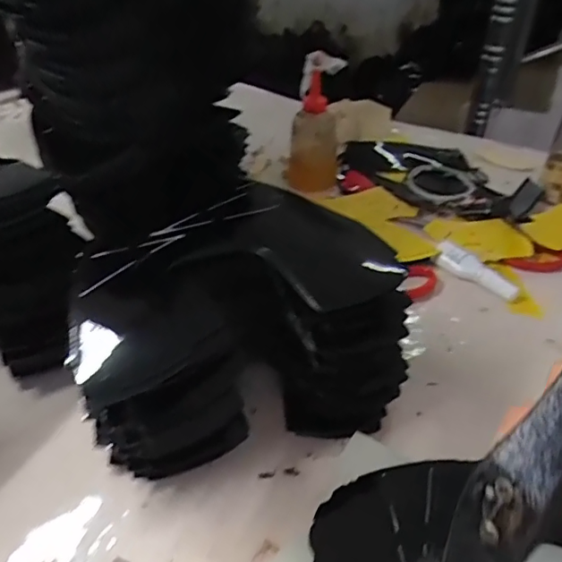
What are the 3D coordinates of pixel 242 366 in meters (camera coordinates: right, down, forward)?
(-0.025, 0.055, 0.335)

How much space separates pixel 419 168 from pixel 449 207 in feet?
0.344

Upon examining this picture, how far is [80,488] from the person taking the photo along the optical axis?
348mm

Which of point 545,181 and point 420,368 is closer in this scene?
point 420,368

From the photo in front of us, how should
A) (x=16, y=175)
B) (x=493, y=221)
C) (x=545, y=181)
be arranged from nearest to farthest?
(x=16, y=175) < (x=493, y=221) < (x=545, y=181)

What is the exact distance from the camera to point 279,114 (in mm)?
874

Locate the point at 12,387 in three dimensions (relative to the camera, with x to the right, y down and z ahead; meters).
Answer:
(-0.213, 0.084, 0.411)

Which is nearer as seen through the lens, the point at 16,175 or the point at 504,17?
the point at 16,175

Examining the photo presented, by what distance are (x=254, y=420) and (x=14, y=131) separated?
495mm

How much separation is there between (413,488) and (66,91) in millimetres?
387

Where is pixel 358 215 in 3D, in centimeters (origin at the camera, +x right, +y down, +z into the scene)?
(9.1, -7.7, 60.7)

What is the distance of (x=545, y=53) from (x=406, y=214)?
48.46 inches

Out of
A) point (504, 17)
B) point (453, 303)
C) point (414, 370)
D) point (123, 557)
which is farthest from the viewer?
point (504, 17)

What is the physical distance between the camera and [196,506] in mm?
343

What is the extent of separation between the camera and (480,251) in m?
0.563

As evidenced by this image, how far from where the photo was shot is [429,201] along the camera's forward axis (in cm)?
63.8

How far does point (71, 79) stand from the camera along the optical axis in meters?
0.397

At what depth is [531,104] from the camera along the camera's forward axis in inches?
61.17

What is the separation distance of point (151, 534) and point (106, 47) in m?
0.352

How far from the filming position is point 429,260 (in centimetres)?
54.5

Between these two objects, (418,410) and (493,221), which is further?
(493,221)

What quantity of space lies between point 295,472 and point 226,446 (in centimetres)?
5.5

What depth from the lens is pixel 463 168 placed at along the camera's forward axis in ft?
2.359
